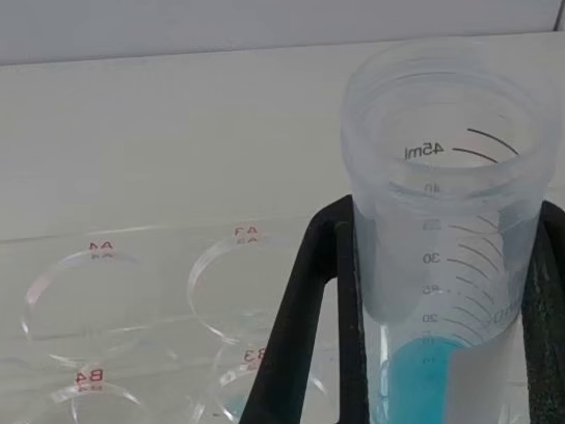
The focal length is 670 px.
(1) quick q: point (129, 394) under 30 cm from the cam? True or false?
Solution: true
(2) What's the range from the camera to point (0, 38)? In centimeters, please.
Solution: 34.0
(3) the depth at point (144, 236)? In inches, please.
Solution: 10.9
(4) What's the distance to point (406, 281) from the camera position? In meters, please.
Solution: 0.108
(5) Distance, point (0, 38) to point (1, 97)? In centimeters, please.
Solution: 2.8
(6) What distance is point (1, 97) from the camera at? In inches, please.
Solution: 13.3
